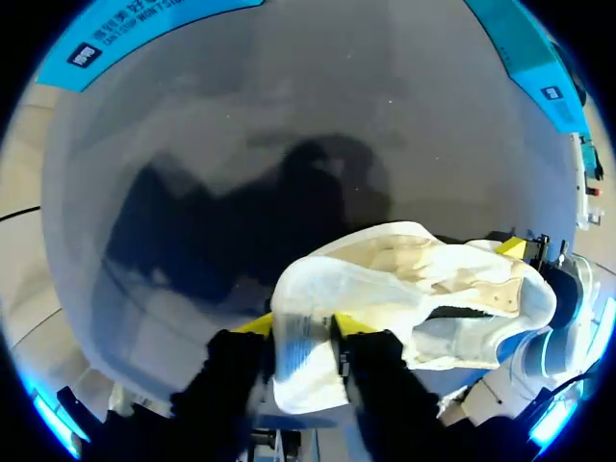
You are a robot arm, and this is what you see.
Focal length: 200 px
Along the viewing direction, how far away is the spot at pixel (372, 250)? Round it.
16 centimeters
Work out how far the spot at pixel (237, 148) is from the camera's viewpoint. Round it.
15 centimeters
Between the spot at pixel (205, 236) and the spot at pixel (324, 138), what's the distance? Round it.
13 centimeters
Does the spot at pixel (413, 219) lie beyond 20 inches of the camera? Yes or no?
no
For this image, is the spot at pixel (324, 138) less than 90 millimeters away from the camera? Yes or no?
no
